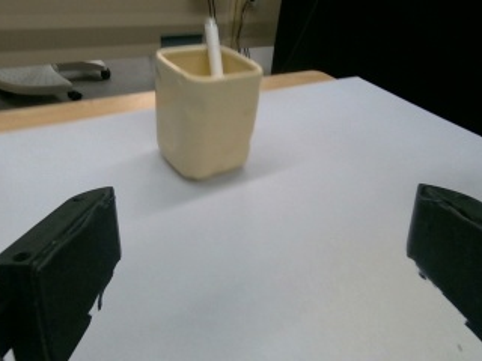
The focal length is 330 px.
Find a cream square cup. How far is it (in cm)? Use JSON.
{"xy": [207, 104], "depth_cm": 27.5}
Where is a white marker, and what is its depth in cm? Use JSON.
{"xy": [210, 24], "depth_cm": 31.1}
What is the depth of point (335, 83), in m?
0.613
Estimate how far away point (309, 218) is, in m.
0.309
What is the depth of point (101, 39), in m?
1.354
